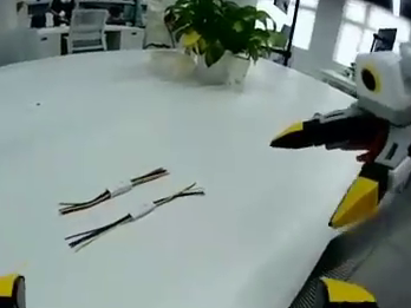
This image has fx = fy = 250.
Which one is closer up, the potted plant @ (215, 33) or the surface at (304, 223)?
the surface at (304, 223)
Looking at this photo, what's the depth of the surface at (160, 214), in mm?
I'd estimate 287mm.
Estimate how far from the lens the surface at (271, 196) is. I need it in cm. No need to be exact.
Approximately 36cm.
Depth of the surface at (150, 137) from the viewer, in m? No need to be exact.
Approximately 0.44m.
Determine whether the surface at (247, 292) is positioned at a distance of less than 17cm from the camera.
Nope
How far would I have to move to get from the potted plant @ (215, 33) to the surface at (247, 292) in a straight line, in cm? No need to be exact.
They're about 73cm apart.
